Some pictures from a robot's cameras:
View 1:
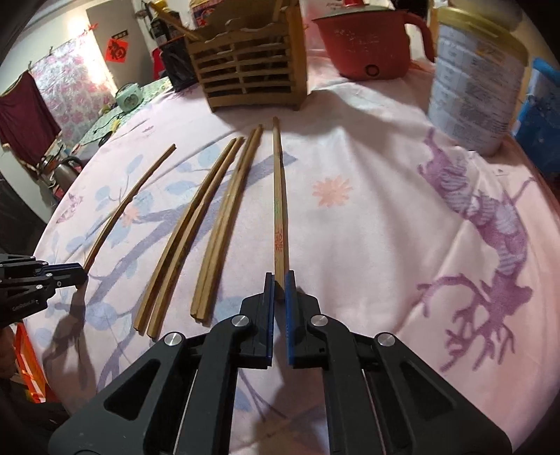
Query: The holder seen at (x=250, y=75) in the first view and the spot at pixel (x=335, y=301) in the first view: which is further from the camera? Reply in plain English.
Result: Of the holder seen at (x=250, y=75) in the first view and the spot at pixel (x=335, y=301) in the first view, the one with the larger depth is the holder seen at (x=250, y=75) in the first view.
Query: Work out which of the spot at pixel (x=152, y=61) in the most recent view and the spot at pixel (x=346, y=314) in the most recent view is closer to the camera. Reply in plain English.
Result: Measured from the camera, the closer of the spot at pixel (x=152, y=61) in the most recent view and the spot at pixel (x=346, y=314) in the most recent view is the spot at pixel (x=346, y=314) in the most recent view.
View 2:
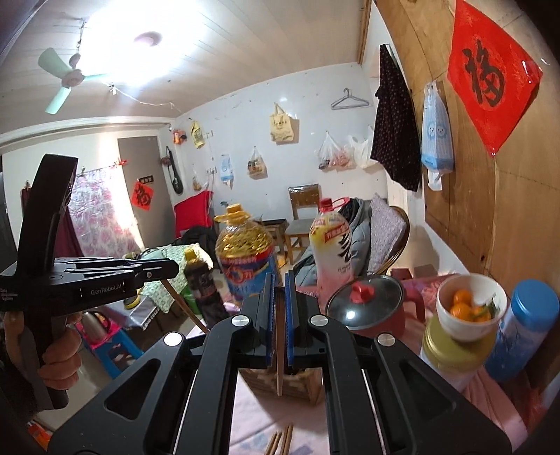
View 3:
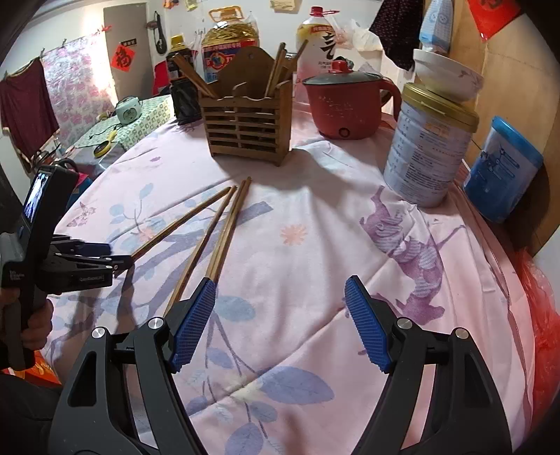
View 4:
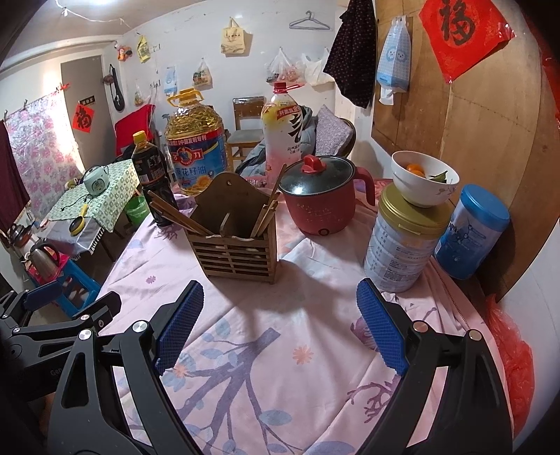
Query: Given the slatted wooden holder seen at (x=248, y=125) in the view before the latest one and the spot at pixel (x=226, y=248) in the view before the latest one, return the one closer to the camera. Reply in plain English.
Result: Of the two, the slatted wooden holder seen at (x=248, y=125) in the view before the latest one and the spot at pixel (x=226, y=248) in the view before the latest one, the one nearest the camera is the spot at pixel (x=226, y=248) in the view before the latest one.
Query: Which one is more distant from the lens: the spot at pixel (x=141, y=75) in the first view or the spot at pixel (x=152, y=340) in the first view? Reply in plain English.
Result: Depth comparison of the spot at pixel (x=141, y=75) in the first view and the spot at pixel (x=152, y=340) in the first view: the farther is the spot at pixel (x=141, y=75) in the first view.
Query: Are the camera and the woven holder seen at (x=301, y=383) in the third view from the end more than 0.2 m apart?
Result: yes
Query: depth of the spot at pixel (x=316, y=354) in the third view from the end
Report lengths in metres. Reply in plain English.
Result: The estimated depth of the spot at pixel (x=316, y=354) in the third view from the end from the camera is 0.06 m.
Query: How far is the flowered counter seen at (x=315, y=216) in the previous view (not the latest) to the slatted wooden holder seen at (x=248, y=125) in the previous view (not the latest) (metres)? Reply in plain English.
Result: Between the flowered counter seen at (x=315, y=216) in the previous view (not the latest) and the slatted wooden holder seen at (x=248, y=125) in the previous view (not the latest), the distance is 0.18 m.
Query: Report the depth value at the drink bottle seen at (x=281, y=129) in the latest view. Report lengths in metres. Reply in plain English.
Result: The camera's distance to the drink bottle seen at (x=281, y=129) in the latest view comes out to 0.48 m.
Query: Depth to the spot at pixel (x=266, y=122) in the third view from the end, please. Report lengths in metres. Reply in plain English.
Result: From where the picture was taken, the spot at pixel (x=266, y=122) in the third view from the end is about 2.38 m away.
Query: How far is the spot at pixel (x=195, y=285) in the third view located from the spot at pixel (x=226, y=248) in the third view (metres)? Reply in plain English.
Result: The Euclidean distance from the spot at pixel (x=195, y=285) in the third view to the spot at pixel (x=226, y=248) in the third view measures 0.06 m.
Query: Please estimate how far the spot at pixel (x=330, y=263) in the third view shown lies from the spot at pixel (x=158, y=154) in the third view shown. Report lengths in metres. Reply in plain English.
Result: The Euclidean distance from the spot at pixel (x=330, y=263) in the third view shown to the spot at pixel (x=158, y=154) in the third view shown measures 0.42 m.
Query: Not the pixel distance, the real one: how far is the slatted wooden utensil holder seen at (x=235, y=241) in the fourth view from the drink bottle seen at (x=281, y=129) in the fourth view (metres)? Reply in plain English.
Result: The distance separating the slatted wooden utensil holder seen at (x=235, y=241) in the fourth view and the drink bottle seen at (x=281, y=129) in the fourth view is roughly 0.30 m.
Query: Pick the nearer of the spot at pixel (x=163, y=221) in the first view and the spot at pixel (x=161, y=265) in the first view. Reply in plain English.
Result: Depth-wise, of the spot at pixel (x=163, y=221) in the first view and the spot at pixel (x=161, y=265) in the first view, the nearer is the spot at pixel (x=161, y=265) in the first view.
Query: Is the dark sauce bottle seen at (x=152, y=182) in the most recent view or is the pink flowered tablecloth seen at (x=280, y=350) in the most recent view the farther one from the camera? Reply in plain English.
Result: Between the pink flowered tablecloth seen at (x=280, y=350) in the most recent view and the dark sauce bottle seen at (x=152, y=182) in the most recent view, the one that lies farther from the camera is the dark sauce bottle.
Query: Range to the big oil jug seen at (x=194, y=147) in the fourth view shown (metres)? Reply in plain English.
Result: In camera coordinates, the big oil jug seen at (x=194, y=147) in the fourth view shown has a depth of 0.49 m.
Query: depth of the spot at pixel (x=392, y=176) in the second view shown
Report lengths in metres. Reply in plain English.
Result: Along the camera's viewing axis, the spot at pixel (x=392, y=176) in the second view shown is 1.15 m out.
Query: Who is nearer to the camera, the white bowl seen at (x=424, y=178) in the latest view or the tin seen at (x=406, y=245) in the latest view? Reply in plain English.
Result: In the depth comparison of the white bowl seen at (x=424, y=178) in the latest view and the tin seen at (x=406, y=245) in the latest view, the closer one is the white bowl.
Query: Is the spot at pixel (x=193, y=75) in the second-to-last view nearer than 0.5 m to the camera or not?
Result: yes
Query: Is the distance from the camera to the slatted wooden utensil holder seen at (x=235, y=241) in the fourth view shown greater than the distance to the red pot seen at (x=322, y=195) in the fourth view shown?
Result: no
